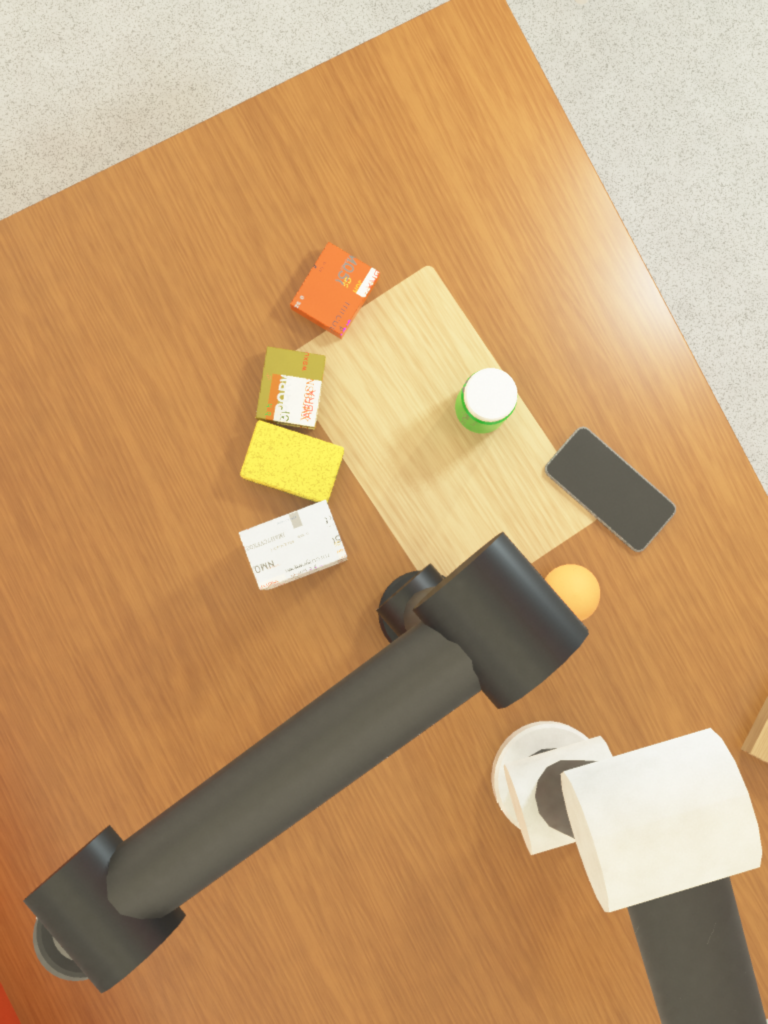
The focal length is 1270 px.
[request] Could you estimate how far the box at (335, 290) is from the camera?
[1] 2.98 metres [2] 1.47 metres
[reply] 2
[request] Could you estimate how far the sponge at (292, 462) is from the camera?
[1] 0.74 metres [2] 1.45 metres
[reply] 2
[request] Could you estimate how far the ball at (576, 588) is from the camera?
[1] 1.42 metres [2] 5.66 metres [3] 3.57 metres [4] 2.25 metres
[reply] 1
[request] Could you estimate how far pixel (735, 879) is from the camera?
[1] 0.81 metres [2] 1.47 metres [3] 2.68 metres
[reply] 2
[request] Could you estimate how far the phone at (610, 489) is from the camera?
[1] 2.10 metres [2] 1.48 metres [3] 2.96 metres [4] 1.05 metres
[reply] 2
